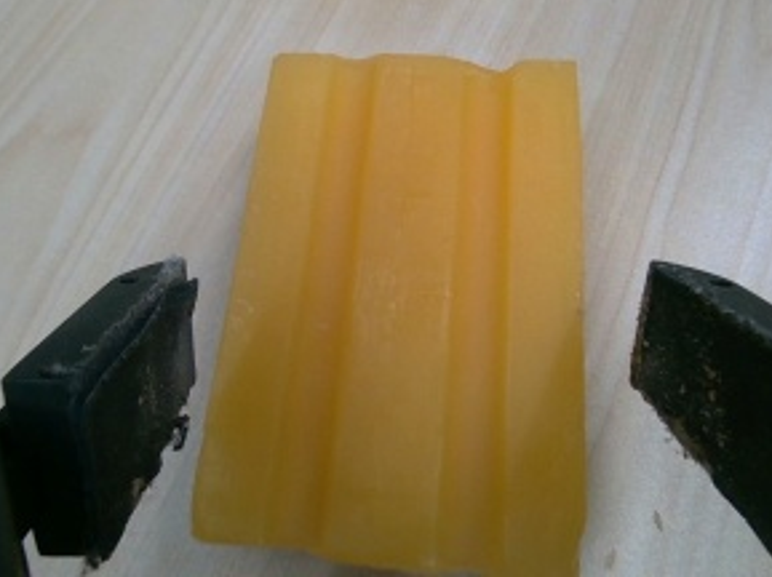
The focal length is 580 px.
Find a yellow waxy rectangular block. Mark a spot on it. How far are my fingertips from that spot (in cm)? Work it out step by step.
Where the fingertips would meet: at (412, 295), depth ≈ 11.4 cm
Yellow waxy rectangular block: at (394, 458), depth ≈ 10.4 cm
Ahead = object depth − fingertip depth = 10.4 − 11.4 = -1.0 cm
Right of the fingertips ≈ -0.4 cm
Down from the fingertips ≈ 2.9 cm
Straight-line distance = √(ahead² + right² + down²) = √((-1.0)² + (-0.4)² + 2.9²) = 3.1 cm
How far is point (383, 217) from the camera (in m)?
0.120
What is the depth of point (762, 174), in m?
0.149
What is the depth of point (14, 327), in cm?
15.3
